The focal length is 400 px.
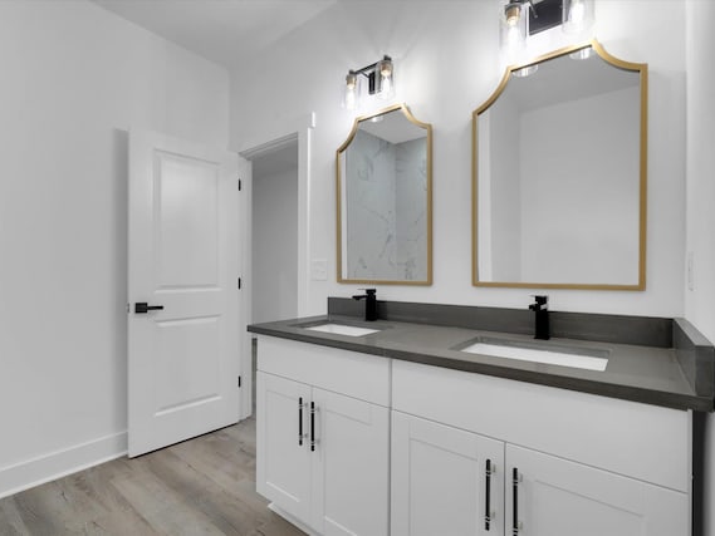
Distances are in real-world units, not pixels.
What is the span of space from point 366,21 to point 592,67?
1.24 meters

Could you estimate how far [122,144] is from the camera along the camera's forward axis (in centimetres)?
250

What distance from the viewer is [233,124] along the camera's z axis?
9.87ft

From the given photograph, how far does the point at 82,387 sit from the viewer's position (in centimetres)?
233

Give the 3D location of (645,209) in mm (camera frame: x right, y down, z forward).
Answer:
(974, -200, 1313)

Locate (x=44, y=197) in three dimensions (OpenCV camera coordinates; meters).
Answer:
(-1.69, -0.38, 2.18)

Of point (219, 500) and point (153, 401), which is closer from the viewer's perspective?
point (219, 500)

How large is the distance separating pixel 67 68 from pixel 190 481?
2.37 m

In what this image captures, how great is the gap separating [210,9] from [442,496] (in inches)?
108

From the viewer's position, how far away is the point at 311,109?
2424 mm

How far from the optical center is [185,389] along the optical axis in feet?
8.56

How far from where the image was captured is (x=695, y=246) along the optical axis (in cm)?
107

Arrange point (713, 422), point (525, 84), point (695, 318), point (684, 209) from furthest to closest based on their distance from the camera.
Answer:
point (525, 84)
point (684, 209)
point (695, 318)
point (713, 422)

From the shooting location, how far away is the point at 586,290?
1.43 meters

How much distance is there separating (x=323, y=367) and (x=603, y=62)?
1.51 meters

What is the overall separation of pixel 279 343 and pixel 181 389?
1.29m

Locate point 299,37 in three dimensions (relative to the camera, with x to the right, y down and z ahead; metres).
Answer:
(-0.36, -1.45, 2.50)

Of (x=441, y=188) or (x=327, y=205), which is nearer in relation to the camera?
(x=441, y=188)

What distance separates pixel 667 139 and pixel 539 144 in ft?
1.32

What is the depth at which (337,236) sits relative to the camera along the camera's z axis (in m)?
2.26

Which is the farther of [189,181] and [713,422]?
[189,181]

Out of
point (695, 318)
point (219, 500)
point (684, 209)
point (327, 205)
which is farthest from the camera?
point (327, 205)

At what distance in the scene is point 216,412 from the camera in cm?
276
